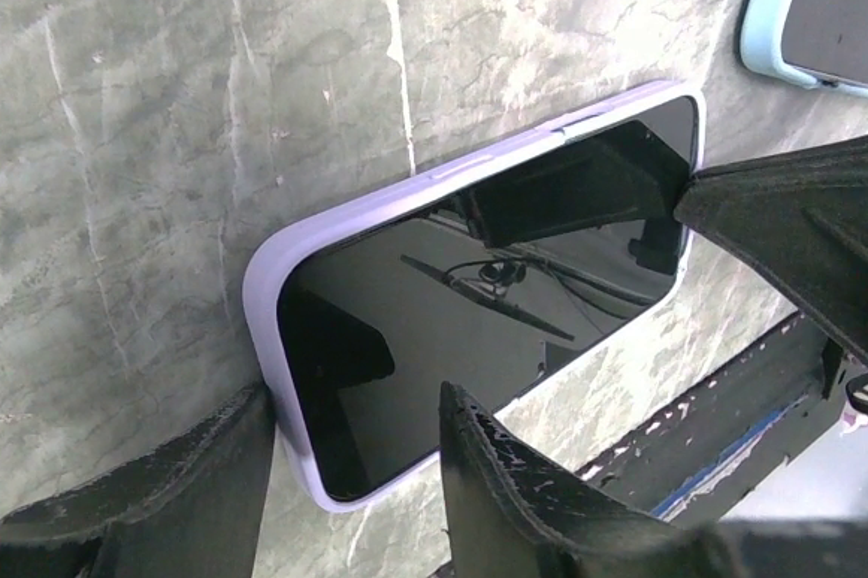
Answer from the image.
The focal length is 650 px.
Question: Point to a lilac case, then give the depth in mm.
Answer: x=266, y=277, 129 millimetres

